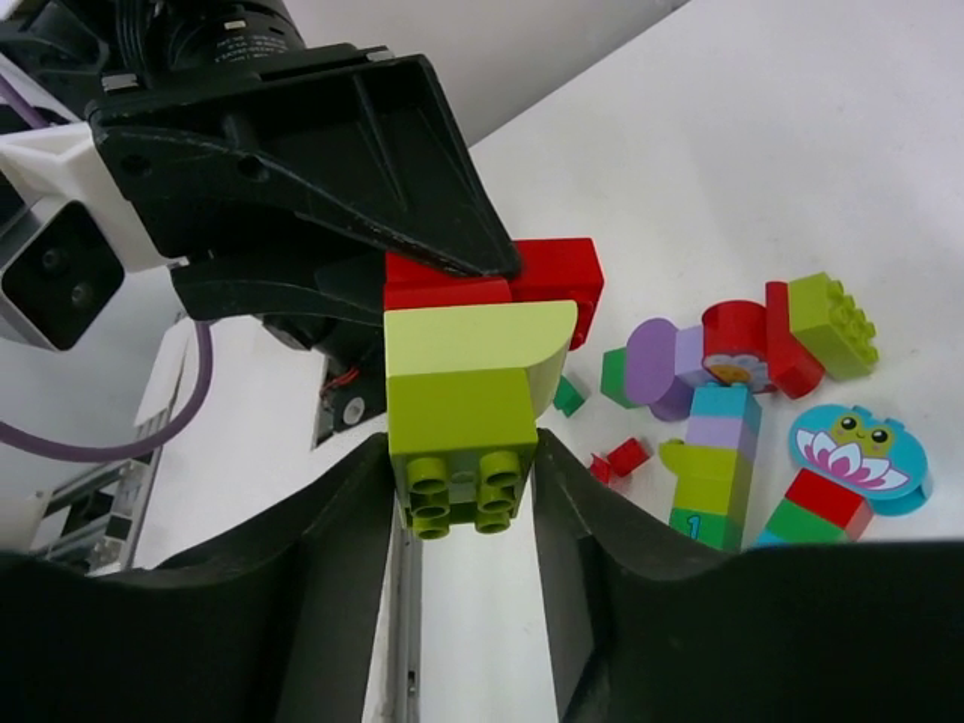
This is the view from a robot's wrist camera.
Please state which is smaller in reality, the yellow-green brick at (835, 330) or the red plastic brick at (835, 503).
(A) the yellow-green brick
(B) the red plastic brick
B
Does the red plastic brick at (835, 503) need to be pushed right or left to be horizontally centred in the photo?
(A) right
(B) left
B
To get the red plastic brick at (835, 503) to the yellow-green brick at (835, 330), which way does it have to go in the frame: down or up?
(A) down
(B) up
B
